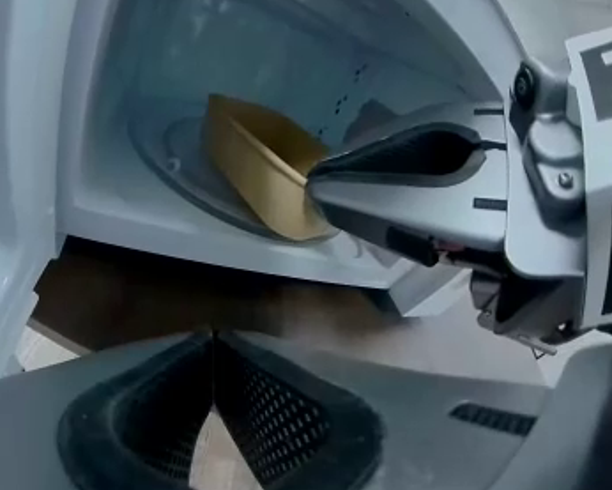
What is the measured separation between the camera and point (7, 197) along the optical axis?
0.177 feet

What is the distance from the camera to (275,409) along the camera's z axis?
0.262ft

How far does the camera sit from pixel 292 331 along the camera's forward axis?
225mm

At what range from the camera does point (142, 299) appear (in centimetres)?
15.9

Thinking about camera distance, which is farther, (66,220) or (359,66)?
(359,66)

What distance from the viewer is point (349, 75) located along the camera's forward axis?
35.6 centimetres

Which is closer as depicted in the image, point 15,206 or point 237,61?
point 15,206

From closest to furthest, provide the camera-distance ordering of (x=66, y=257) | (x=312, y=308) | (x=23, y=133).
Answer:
(x=23, y=133) → (x=66, y=257) → (x=312, y=308)

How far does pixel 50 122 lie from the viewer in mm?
65

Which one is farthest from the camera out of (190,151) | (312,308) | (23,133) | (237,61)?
(237,61)

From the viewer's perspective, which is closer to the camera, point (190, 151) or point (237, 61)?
point (190, 151)

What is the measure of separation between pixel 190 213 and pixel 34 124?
11.5cm

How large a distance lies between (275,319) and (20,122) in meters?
0.21

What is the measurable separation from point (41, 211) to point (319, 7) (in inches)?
14.53

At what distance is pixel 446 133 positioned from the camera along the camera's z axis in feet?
0.43

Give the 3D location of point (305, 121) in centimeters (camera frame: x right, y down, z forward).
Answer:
(0.7, -18.7, 38.9)

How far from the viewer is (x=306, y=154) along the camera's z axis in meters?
0.27

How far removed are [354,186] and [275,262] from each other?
3.52 inches

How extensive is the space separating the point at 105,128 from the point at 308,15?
297 mm

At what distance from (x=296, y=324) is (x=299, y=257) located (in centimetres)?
6.2

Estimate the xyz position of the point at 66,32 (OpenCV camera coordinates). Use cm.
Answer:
(-7.8, -7.5, 4.9)

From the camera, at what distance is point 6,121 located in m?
0.04

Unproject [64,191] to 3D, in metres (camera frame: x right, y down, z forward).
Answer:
(-0.121, -0.024, 0.097)
